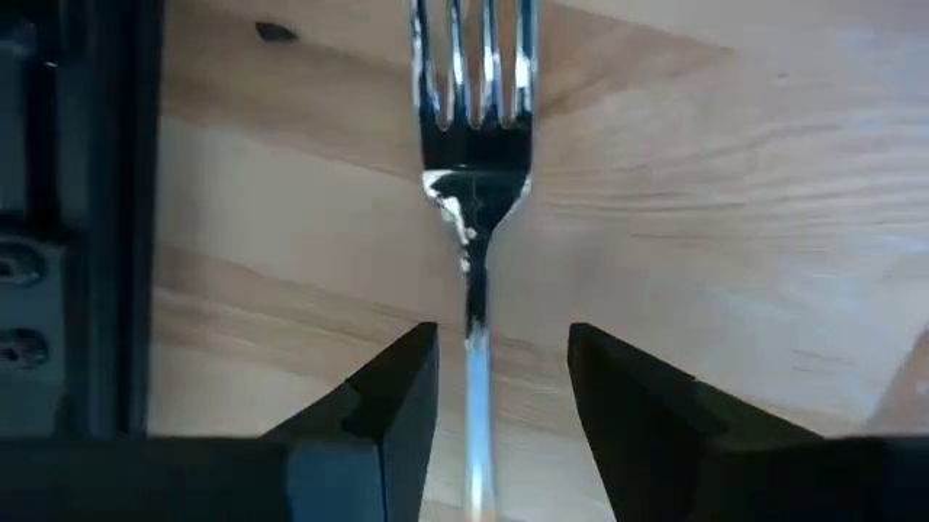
Relative to where the gripper currently aims, the fork @ [475, 173] lies 0.009 meters to the left and 0.039 meters up.
The fork @ [475, 173] lies at roughly 0.105 meters from the camera.
